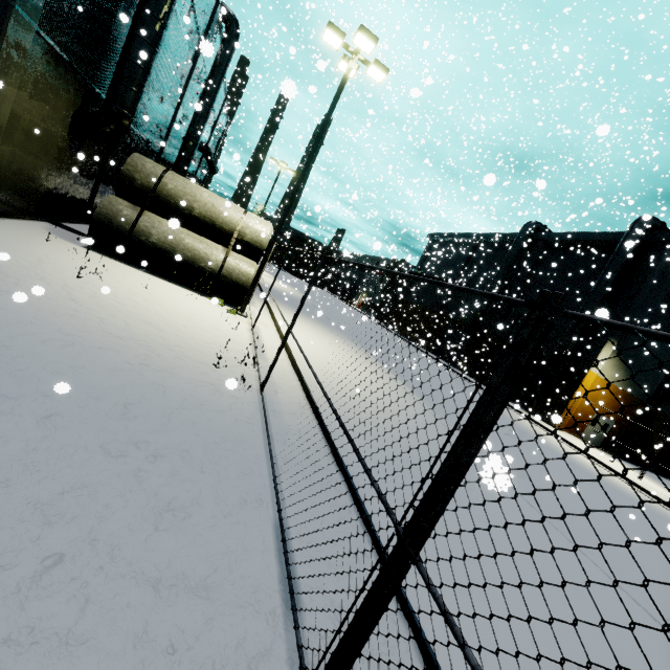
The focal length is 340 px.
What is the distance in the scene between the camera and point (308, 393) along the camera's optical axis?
785cm

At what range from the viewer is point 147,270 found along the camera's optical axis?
12.4 m

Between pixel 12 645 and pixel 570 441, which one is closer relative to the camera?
pixel 12 645

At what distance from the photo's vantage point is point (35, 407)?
143 inches

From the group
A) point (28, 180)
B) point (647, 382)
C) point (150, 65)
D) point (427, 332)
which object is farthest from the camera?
point (427, 332)

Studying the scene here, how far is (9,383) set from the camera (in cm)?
380

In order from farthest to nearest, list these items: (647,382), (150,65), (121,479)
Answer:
(647,382) > (150,65) > (121,479)

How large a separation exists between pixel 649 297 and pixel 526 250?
1205 centimetres

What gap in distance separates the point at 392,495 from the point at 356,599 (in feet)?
9.95

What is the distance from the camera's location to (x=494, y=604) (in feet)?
12.6

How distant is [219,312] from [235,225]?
3.98 metres

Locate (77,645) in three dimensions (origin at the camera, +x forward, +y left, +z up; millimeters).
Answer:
(2020, 1549, -1871)

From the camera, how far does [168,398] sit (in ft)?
16.4

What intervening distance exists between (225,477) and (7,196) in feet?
40.3

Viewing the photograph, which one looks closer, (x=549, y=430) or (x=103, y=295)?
(x=103, y=295)

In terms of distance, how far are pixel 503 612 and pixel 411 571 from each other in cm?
115

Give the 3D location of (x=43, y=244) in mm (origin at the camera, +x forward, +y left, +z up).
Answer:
(9492, 8261, 2566)

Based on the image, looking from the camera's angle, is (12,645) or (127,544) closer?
(12,645)

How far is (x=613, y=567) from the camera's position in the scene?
7043 millimetres

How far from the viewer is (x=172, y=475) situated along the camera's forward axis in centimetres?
362

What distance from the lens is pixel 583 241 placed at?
94.1ft

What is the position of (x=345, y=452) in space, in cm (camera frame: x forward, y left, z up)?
(567, -19, -199)

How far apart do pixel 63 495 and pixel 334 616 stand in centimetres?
257
